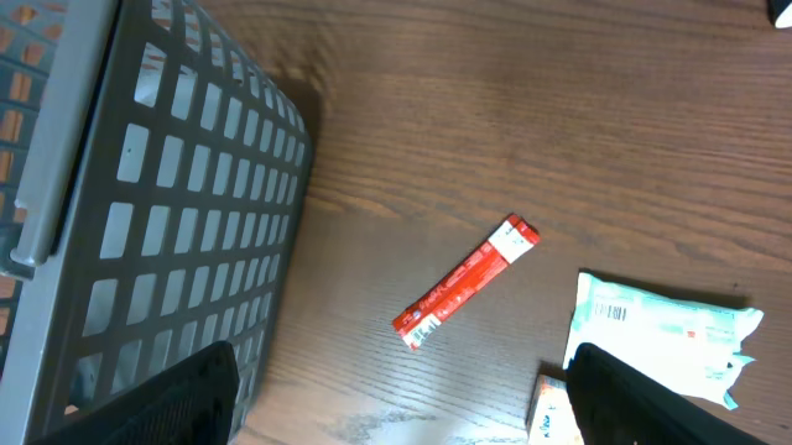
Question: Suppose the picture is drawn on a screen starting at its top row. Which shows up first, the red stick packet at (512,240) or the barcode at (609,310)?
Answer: the red stick packet

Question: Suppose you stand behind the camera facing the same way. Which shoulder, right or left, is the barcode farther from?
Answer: left

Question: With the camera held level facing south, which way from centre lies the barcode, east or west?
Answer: west

